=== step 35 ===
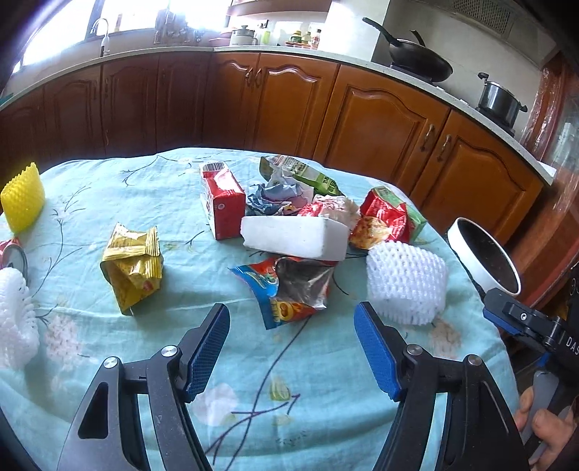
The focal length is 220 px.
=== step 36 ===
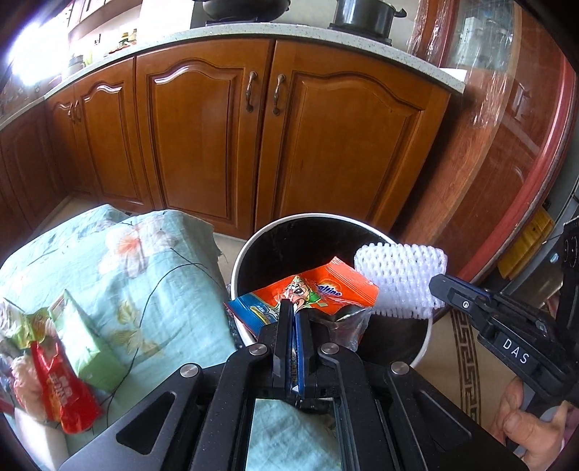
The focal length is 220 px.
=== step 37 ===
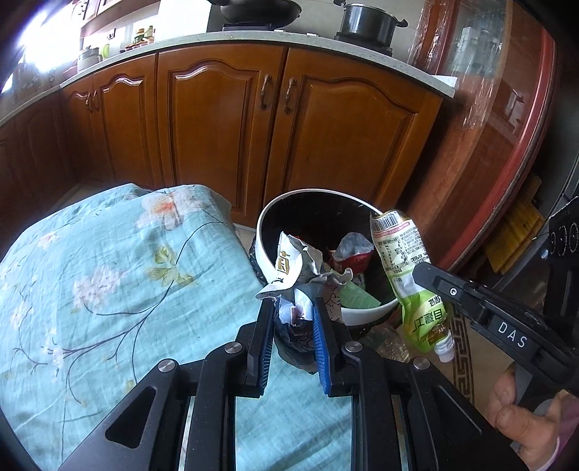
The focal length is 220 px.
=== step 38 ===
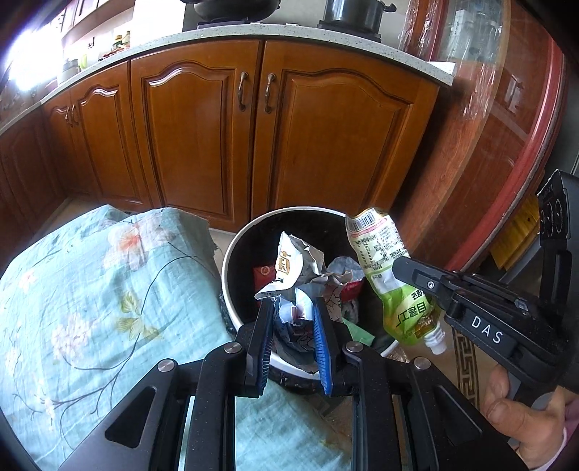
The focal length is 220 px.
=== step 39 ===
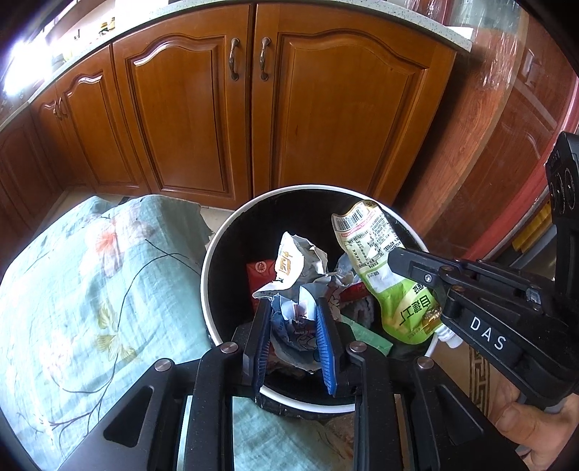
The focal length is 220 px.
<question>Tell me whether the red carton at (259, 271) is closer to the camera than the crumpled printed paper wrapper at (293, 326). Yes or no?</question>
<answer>No</answer>
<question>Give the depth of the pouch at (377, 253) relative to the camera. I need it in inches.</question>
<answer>6.3</answer>
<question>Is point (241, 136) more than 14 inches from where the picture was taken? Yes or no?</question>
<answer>Yes</answer>
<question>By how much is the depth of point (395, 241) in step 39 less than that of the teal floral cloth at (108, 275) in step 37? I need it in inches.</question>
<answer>1.5</answer>
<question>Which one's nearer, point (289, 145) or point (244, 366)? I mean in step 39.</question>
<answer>point (244, 366)</answer>
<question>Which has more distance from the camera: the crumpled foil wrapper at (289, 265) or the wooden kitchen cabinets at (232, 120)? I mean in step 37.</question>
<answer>wooden kitchen cabinets</answer>
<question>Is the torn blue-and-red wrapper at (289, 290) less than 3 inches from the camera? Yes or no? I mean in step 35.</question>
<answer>No</answer>
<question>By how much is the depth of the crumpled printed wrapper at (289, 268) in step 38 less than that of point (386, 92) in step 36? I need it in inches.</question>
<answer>10.9</answer>
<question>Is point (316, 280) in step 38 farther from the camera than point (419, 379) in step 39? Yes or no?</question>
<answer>Yes</answer>
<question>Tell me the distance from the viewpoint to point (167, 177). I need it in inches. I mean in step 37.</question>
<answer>31.4</answer>
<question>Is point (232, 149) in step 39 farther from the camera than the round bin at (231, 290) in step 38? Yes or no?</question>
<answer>Yes</answer>
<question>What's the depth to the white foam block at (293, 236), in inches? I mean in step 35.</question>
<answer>6.2</answer>
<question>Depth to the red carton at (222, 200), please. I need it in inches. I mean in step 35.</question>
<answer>7.4</answer>
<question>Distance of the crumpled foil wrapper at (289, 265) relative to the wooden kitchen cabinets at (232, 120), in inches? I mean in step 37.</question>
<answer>25.7</answer>
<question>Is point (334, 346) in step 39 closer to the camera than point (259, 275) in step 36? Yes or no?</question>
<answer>Yes</answer>
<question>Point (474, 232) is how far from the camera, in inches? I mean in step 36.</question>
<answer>13.8</answer>
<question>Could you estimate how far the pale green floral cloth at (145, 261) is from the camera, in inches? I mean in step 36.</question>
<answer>8.1</answer>
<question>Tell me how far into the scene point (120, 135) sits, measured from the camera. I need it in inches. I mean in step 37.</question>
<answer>26.2</answer>
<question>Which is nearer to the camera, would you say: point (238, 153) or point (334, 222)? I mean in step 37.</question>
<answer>point (334, 222)</answer>
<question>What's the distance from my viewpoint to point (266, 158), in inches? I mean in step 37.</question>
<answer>26.8</answer>
